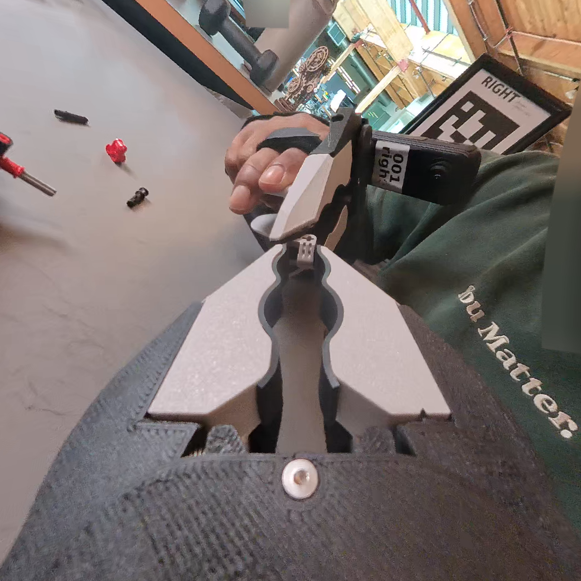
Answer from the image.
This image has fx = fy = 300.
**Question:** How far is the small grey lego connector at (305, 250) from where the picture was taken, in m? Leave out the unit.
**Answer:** 0.144

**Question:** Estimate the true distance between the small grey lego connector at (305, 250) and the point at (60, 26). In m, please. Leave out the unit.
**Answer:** 0.400

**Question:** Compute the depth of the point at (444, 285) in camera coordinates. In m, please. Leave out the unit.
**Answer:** 0.284

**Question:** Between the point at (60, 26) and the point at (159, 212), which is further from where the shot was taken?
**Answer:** point at (60, 26)

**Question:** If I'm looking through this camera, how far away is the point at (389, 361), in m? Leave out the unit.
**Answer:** 0.076

